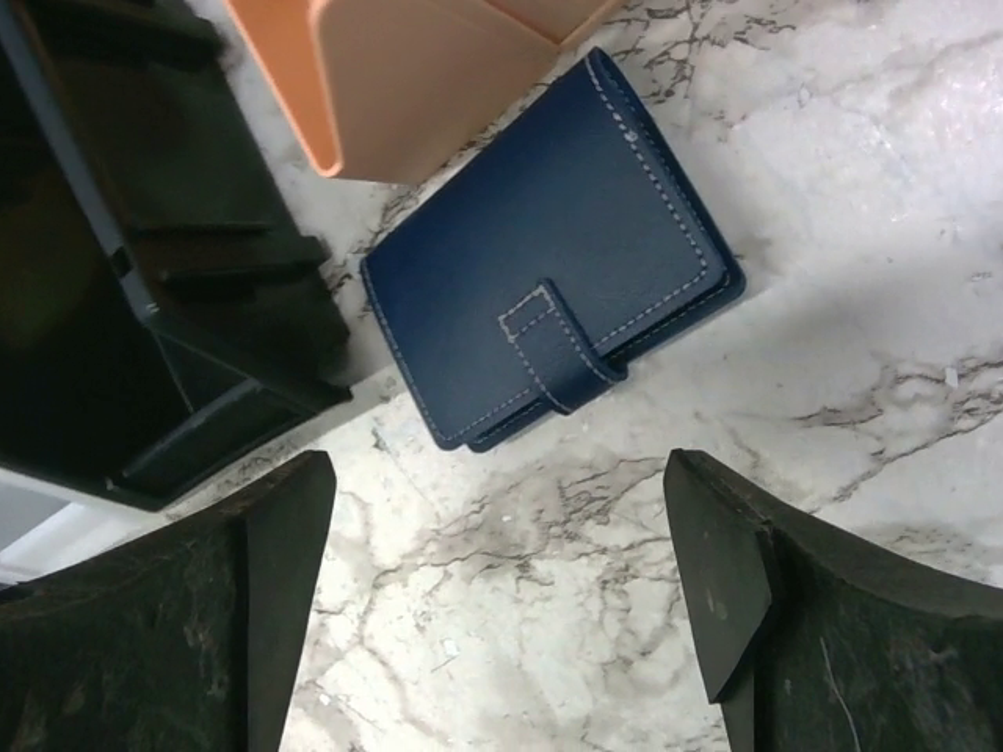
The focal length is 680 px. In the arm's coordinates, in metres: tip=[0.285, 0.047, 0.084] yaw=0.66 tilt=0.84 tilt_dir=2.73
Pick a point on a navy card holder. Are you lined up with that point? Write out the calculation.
Navy card holder: pixel (552, 339)
Going straight down, the gripper lands at: (614, 406)
Error right in the image ~ -0.009 m
Error up in the image ~ 0.023 m
Image right, in the arm's axes = (cos(yaw), sin(yaw)) = (cos(0.66), sin(0.66)) = (0.790, 0.613)
Image up, in the arm's axes = (-sin(yaw), cos(yaw)) = (-0.613, 0.790)
Move = error right * image right + error up * image up = -0.009 * (0.790, 0.613) + 0.023 * (-0.613, 0.790) = (-0.021, 0.013) m
Goal = tip + move = (0.285, 0.047) + (-0.021, 0.013) = (0.264, 0.060) m
Distance to move = sqrt((-0.021)**2 + 0.013**2) = 0.025 m
Lined up (within 0.02 m)? 0.025 >= 0.02, so no
